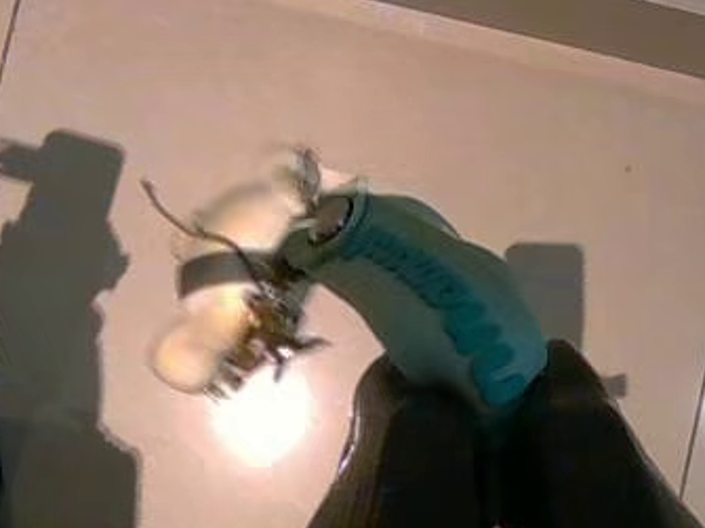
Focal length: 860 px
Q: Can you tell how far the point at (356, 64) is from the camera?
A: Roughly 65.8 cm from the viewpoint.
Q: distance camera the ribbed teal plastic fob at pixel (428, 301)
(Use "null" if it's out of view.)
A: Approximately 7.6 cm.
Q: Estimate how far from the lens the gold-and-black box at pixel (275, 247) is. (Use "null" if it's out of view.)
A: null
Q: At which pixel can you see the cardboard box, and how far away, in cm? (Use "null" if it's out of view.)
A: null
